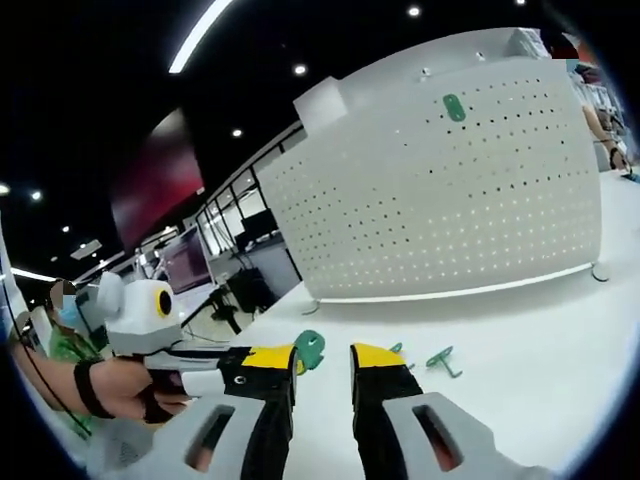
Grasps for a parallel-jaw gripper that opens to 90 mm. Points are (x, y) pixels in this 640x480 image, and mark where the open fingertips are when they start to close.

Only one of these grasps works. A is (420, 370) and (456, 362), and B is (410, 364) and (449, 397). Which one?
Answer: A

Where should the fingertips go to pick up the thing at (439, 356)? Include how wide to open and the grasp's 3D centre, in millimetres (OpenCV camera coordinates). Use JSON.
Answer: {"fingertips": [[419, 375], [459, 346]], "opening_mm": 70, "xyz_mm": [157, 152, 221]}

